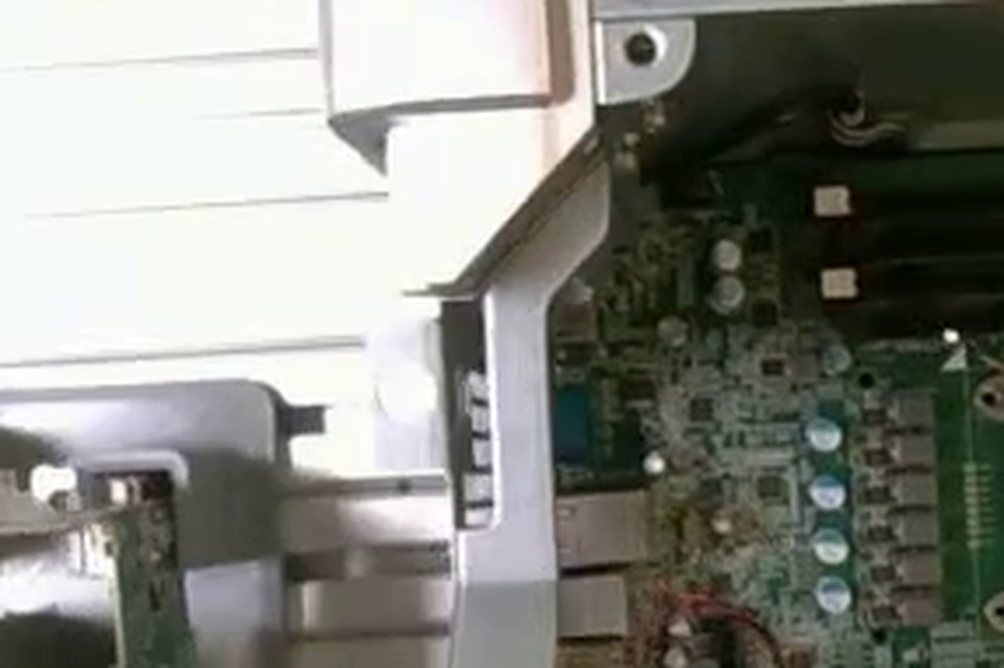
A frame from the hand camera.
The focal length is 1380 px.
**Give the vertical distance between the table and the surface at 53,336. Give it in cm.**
0.0cm

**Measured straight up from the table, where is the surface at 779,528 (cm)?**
1.7cm

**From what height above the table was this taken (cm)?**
37.7cm

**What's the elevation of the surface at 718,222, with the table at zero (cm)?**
1.7cm

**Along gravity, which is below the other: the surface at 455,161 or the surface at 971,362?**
the surface at 971,362

